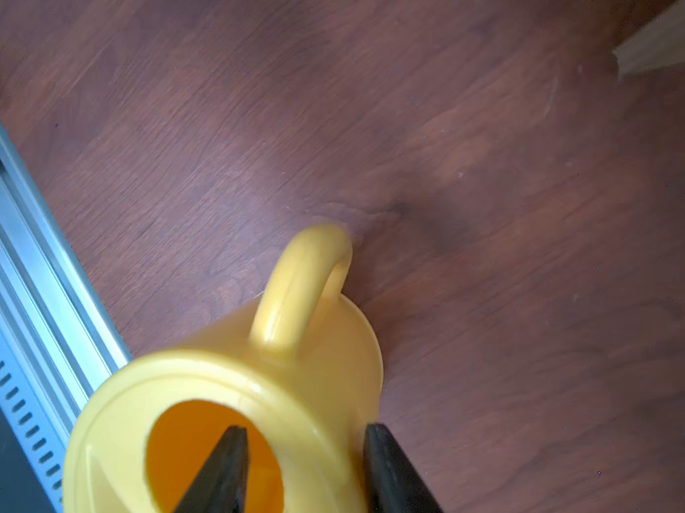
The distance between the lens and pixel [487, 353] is 19 cm.
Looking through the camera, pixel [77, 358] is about 24 cm away.
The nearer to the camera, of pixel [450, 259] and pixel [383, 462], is pixel [383, 462].
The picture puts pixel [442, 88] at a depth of 18 cm.
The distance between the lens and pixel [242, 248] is 21 cm.
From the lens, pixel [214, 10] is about 20 cm away.
